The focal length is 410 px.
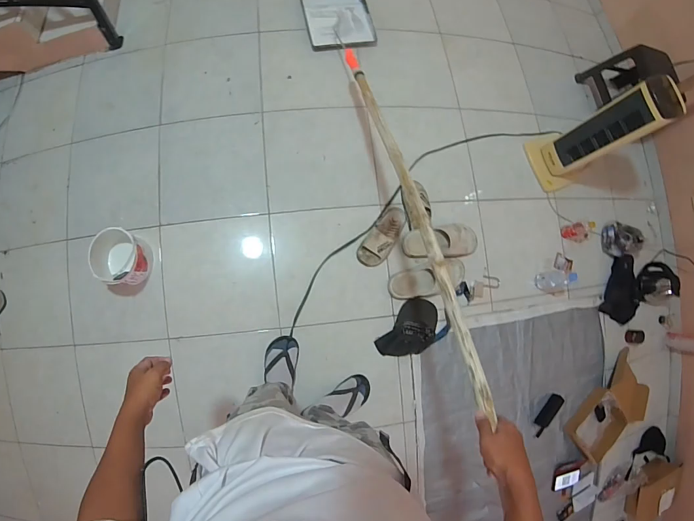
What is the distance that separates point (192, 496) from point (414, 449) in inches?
46.73

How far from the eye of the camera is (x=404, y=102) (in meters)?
1.514

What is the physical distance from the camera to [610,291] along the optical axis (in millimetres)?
1560

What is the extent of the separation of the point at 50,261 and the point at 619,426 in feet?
8.327

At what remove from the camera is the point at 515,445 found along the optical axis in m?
0.512

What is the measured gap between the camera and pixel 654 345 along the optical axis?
5.107ft

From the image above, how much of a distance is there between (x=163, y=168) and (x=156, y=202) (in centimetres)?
13.2

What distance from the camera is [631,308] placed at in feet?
5.147

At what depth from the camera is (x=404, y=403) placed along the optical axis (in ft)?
4.620

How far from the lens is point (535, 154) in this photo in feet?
5.154

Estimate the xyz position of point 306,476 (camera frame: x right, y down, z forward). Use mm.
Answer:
(-44, 234, 393)

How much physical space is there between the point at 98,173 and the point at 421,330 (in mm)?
1338

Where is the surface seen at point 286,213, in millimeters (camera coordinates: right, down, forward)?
(-213, -167, 1409)

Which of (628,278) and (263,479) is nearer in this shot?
(263,479)

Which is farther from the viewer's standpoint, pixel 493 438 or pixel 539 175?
pixel 539 175

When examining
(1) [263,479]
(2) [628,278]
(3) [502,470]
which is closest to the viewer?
(1) [263,479]

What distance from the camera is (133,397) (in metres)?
0.510

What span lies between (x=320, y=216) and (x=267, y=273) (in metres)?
0.274

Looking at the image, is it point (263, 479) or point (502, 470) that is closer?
point (263, 479)

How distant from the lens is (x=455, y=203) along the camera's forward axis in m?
1.520

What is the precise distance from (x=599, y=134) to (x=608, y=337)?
924 mm

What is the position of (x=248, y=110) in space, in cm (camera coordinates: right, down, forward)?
(-36.9, -57.0, 142.4)

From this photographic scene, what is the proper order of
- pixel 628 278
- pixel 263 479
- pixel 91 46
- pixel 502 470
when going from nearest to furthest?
pixel 263 479, pixel 502 470, pixel 91 46, pixel 628 278
